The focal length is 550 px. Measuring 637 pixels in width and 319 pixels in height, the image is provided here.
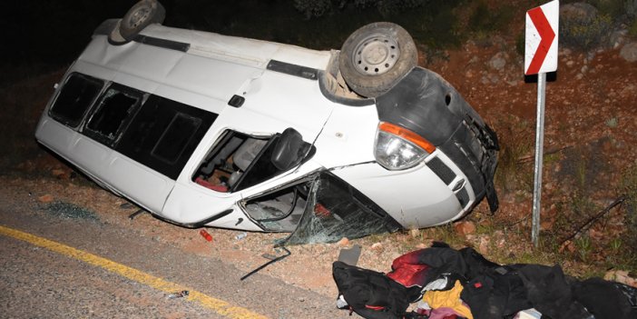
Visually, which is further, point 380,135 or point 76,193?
point 76,193

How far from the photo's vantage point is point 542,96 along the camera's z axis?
4.72 m

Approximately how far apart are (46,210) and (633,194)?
21.2 ft

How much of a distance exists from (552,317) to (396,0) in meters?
6.53

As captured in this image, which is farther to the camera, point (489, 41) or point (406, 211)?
point (489, 41)

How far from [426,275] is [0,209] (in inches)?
208

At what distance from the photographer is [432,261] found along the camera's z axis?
4.64m

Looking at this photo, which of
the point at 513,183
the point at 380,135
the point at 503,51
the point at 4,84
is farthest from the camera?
the point at 4,84

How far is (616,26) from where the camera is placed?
7.22 metres

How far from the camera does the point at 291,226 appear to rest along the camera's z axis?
537 cm

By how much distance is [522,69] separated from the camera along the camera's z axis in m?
7.40

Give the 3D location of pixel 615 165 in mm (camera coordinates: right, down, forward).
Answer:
(3214, 69, 5910)

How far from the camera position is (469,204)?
4922 millimetres

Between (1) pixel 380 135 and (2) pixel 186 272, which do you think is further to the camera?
(2) pixel 186 272

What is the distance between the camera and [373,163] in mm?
4395

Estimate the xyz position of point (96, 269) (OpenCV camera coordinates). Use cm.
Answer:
(-213, 106, 525)

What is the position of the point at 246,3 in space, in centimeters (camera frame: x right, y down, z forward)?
(-175, -379, 1327)

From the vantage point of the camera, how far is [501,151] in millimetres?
6609

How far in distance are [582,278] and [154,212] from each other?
12.9ft

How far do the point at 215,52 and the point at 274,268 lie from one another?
229 centimetres

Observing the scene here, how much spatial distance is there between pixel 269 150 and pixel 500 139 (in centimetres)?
337

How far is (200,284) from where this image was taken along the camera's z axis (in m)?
4.98

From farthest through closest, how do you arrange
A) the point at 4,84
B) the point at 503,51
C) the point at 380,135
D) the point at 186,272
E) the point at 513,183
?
the point at 4,84, the point at 503,51, the point at 513,183, the point at 186,272, the point at 380,135
